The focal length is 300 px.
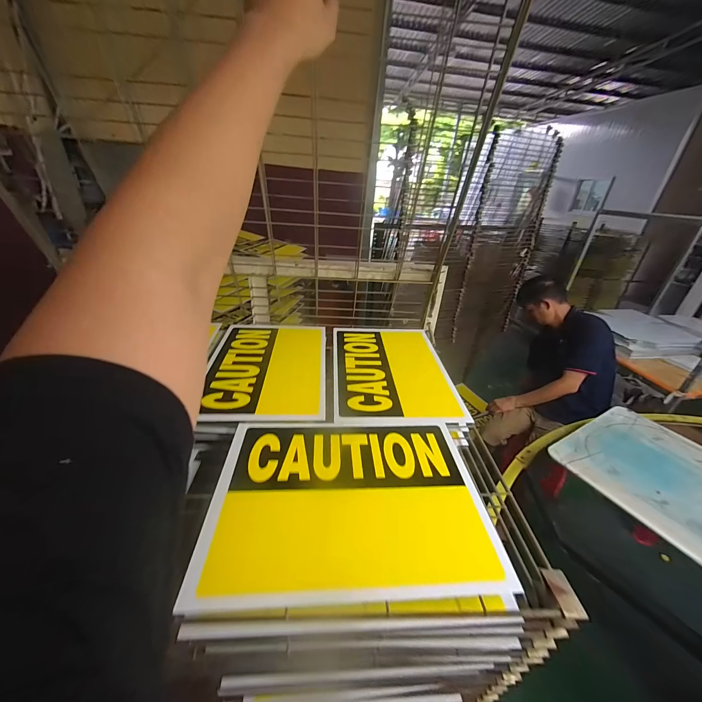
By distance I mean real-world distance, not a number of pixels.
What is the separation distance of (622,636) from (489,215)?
6.684 ft

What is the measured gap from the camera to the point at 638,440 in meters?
1.136

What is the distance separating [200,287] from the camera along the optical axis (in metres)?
0.186

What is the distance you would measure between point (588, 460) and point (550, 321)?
0.766 meters

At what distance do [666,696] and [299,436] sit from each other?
180.5 cm

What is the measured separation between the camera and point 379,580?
0.347 metres

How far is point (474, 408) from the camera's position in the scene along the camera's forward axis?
7.270 ft

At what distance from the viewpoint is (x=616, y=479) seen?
3.131 ft

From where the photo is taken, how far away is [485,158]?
1528 millimetres

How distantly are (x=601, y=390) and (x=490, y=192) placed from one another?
46.22 inches

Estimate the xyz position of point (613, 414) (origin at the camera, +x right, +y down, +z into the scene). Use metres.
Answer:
(1.125, 0.273, 1.273)

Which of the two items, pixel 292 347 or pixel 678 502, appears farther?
pixel 678 502

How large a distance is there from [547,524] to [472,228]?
151.3cm

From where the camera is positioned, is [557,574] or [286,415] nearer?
[557,574]

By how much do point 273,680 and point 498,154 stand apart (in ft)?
6.714

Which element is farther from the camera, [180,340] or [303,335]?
[303,335]

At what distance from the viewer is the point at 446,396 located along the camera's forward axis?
0.590 m

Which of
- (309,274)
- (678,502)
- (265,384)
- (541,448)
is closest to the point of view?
(265,384)

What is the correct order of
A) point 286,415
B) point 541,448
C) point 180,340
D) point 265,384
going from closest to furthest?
1. point 180,340
2. point 286,415
3. point 265,384
4. point 541,448

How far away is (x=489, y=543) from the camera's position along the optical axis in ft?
1.169

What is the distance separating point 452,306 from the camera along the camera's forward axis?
187.5cm

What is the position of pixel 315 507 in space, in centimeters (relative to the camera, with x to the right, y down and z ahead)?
(-4.6, 20.3, 38.5)

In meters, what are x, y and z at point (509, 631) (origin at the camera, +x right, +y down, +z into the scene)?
(0.181, 0.320, 0.338)
